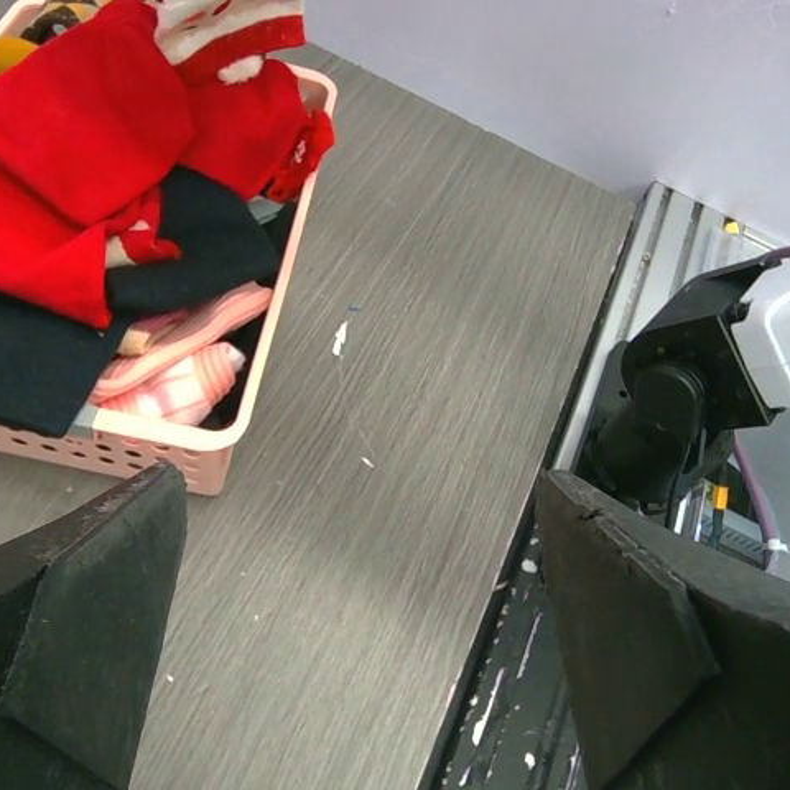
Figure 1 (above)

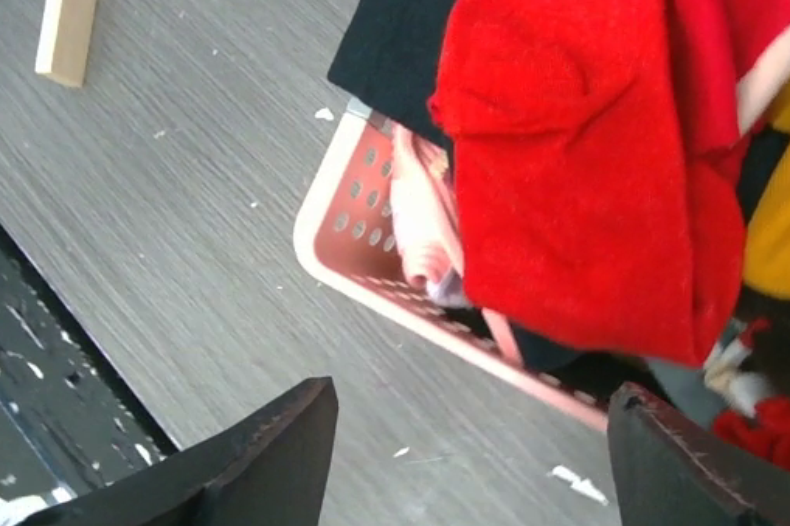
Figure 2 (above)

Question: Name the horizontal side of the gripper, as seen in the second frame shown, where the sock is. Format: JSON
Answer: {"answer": "right"}

